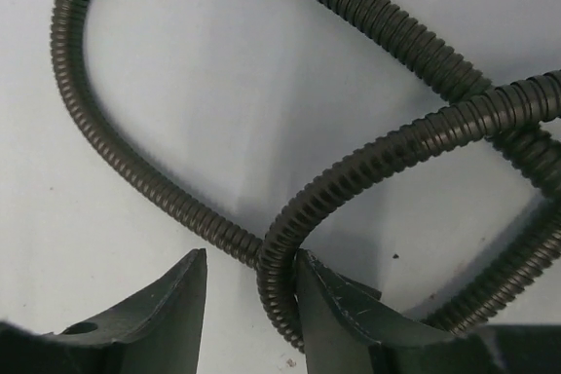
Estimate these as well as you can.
Prompt: Which way to the long dark hose near (504, 115) from the tool tip, left or right?
Response: right

Prompt: What distance separates the long dark hose near (504, 115) from the camera? Roughly is fine.
Response: about 5 inches

